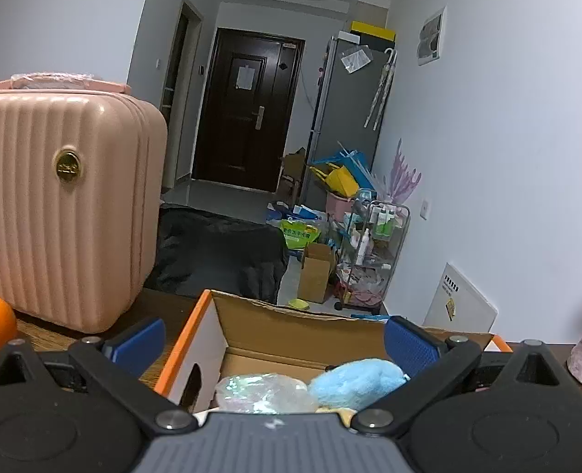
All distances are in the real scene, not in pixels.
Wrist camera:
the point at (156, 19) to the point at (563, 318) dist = 307.7 centimetres
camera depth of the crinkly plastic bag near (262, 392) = 17.3 centimetres
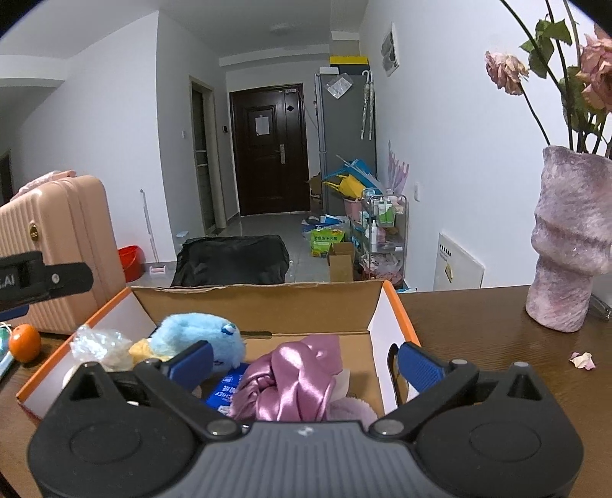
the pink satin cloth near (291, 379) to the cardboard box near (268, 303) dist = 18.2 centimetres
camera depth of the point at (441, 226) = 122.0 centimetres
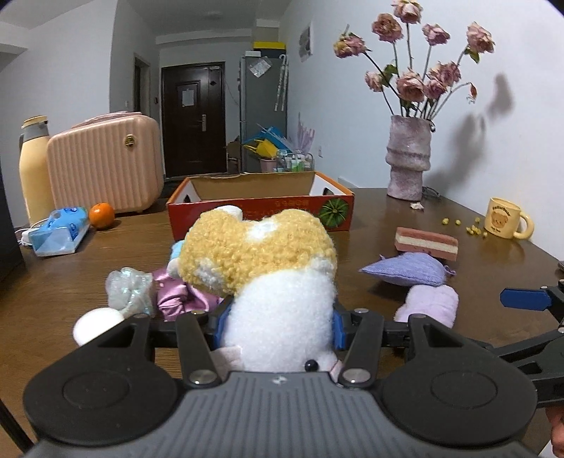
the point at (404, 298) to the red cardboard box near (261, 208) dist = 26.4 centimetres
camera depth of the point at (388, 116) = 106.3 centimetres
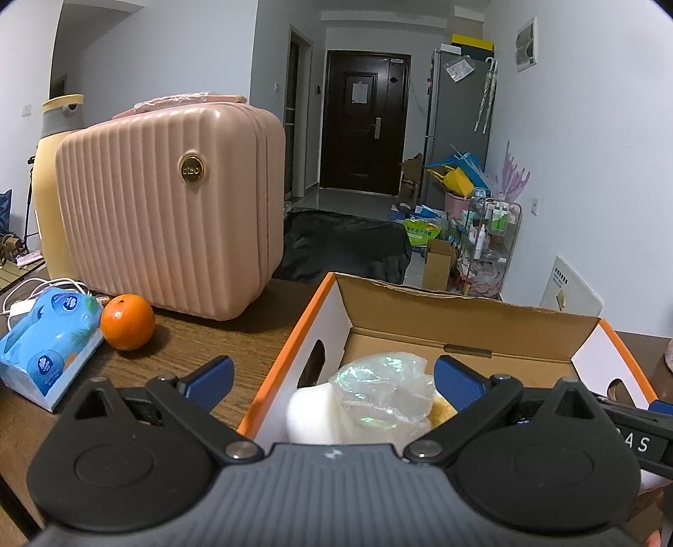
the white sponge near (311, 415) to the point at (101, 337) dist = 26.6 centimetres
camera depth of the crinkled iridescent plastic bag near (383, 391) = 15.4 centimetres
